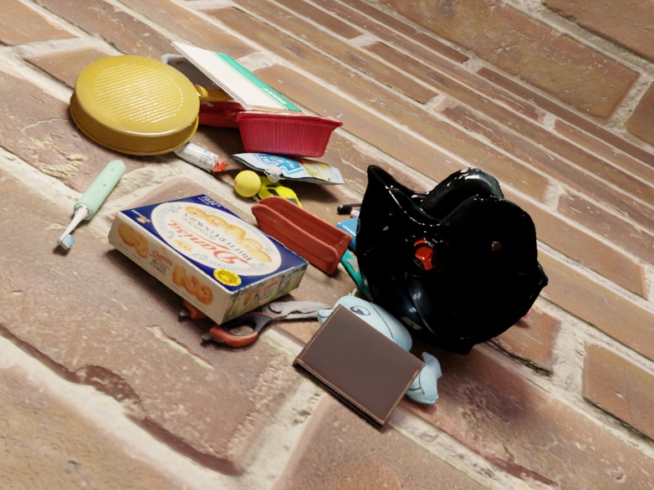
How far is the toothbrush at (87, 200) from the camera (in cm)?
96.2
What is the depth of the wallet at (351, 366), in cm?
87.1
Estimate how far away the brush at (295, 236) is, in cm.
108.1
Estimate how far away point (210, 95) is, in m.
1.34
